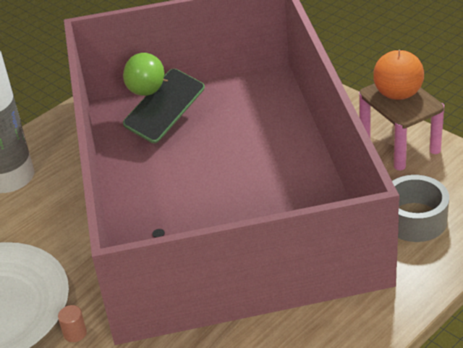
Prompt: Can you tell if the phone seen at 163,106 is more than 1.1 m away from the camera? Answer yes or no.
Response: yes

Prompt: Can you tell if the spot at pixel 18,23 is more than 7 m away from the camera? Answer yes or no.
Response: no

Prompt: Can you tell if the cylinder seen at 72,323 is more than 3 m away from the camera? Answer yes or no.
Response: no

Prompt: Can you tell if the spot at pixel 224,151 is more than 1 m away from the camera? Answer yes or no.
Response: yes

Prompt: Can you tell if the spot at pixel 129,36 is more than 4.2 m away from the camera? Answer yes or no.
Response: no

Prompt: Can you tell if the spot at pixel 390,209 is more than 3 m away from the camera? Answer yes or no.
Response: no

